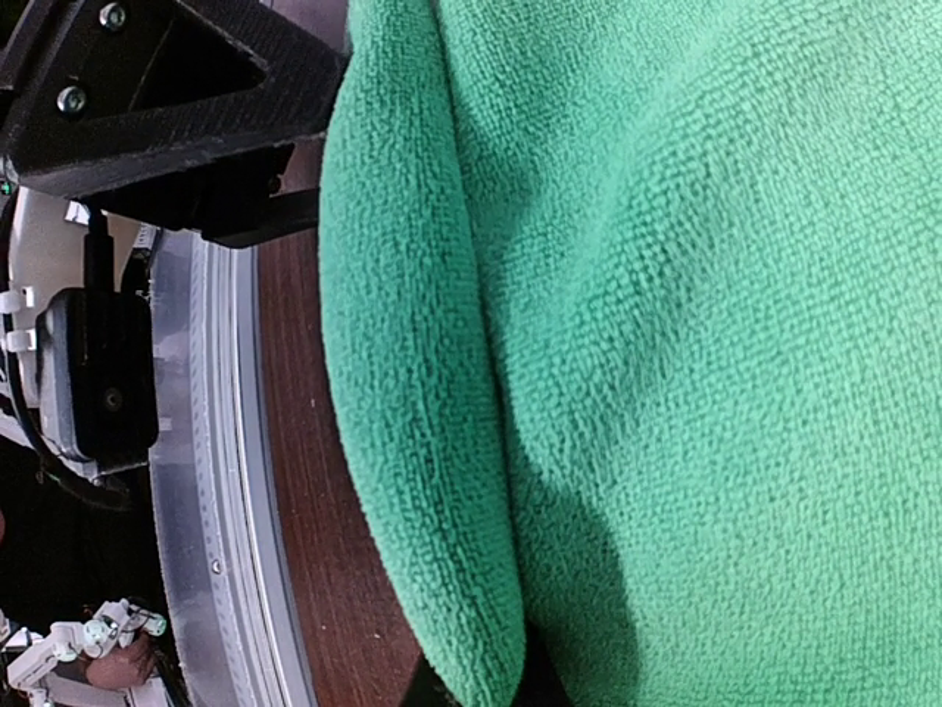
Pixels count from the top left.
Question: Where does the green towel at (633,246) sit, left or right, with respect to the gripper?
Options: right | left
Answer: right

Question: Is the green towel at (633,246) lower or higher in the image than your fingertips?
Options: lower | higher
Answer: higher

